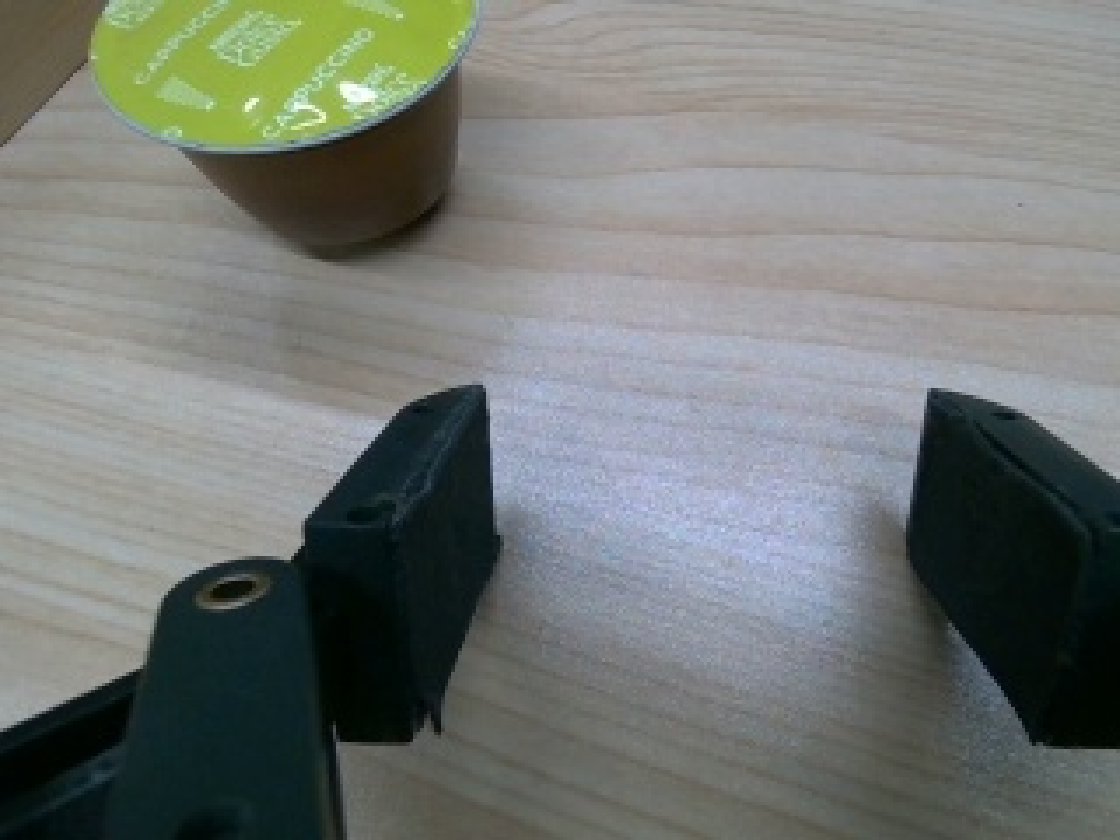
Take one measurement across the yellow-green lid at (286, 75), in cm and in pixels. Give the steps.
Physical size ≈ 4.7 cm
Edges: (96, 75), (446, 75)
Size in the image = 446 - 96 = 350 px
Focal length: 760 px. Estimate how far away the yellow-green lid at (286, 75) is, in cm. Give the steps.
Depth = focal length · physical size / size in the image = 760 · 4.7 / 350 = 10.2 cm
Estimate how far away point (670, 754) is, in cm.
9.3
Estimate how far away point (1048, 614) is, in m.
0.066
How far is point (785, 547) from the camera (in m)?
0.106
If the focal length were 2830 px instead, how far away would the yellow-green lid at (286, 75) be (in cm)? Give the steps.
Depth = focal length · physical size / size in the image = 2830 · 4.7 / 350 = 38.0 cm
